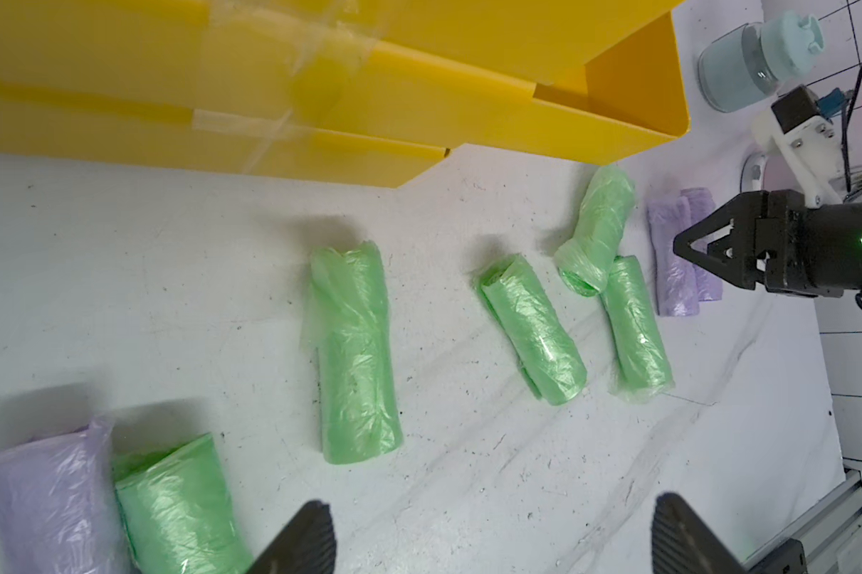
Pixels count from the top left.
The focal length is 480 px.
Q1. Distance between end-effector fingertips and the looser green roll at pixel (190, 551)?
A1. 0.177 metres

